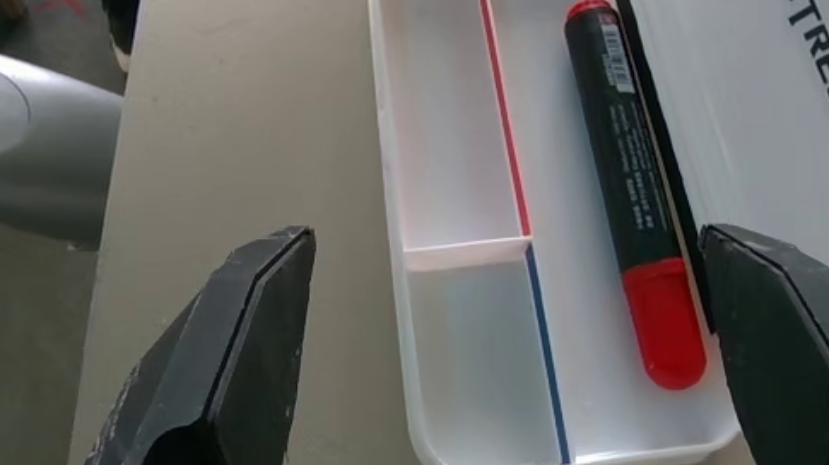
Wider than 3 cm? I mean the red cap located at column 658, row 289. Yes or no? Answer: no
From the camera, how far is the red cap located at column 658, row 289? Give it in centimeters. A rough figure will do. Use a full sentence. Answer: The estimated depth of the red cap located at column 658, row 289 from the camera is 18 cm.
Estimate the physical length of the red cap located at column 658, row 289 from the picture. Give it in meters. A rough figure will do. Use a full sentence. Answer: The overall length of the red cap located at column 658, row 289 works out to 0.03 m.
